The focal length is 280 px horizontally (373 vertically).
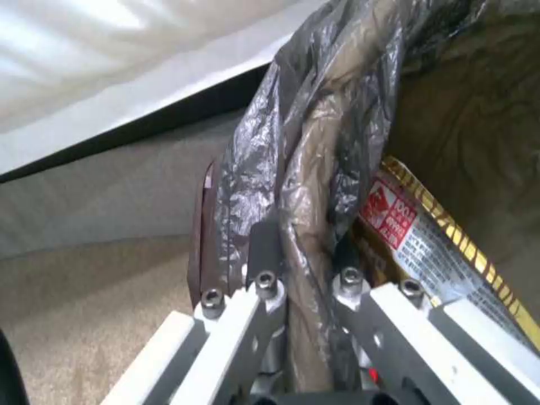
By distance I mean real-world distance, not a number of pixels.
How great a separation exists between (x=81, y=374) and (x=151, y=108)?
1.050ft

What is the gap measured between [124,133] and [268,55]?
218 millimetres

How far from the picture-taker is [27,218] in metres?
0.481

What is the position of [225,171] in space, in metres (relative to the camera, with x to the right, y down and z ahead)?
(-0.024, -0.014, 0.150)

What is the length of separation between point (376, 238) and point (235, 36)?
8.72 inches

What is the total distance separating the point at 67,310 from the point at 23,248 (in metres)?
0.154

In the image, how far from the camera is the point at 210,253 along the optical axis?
145 mm

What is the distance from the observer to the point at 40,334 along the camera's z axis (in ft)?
1.409

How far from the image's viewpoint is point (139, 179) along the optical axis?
45.5 centimetres

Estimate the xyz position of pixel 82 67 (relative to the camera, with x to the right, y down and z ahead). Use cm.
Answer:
(-17.7, -9.8, 25.9)

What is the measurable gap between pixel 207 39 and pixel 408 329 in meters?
0.290

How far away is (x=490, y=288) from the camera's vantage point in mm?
160

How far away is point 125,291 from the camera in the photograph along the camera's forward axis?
0.487 metres

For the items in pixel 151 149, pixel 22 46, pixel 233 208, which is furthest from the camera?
pixel 151 149

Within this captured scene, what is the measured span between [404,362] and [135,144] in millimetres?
423

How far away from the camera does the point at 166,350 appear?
7.7 cm

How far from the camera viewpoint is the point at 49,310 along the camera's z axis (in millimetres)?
453

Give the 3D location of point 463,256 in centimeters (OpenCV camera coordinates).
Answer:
(11.8, 2.4, 16.4)

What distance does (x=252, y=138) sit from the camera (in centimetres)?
14.6

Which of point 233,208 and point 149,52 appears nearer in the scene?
point 233,208

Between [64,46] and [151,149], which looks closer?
[64,46]

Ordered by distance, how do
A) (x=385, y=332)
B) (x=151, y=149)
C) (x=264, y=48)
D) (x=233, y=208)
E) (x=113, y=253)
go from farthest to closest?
(x=113, y=253), (x=151, y=149), (x=264, y=48), (x=233, y=208), (x=385, y=332)

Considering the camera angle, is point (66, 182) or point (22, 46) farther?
point (66, 182)
